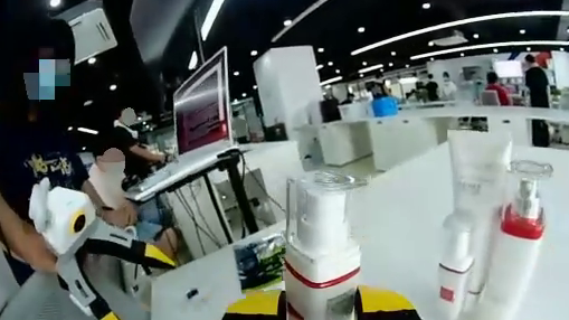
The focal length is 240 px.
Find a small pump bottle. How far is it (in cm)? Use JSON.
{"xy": [321, 275], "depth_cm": 8.9}
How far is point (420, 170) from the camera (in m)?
0.673
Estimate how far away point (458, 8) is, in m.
2.851
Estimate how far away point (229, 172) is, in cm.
67.4
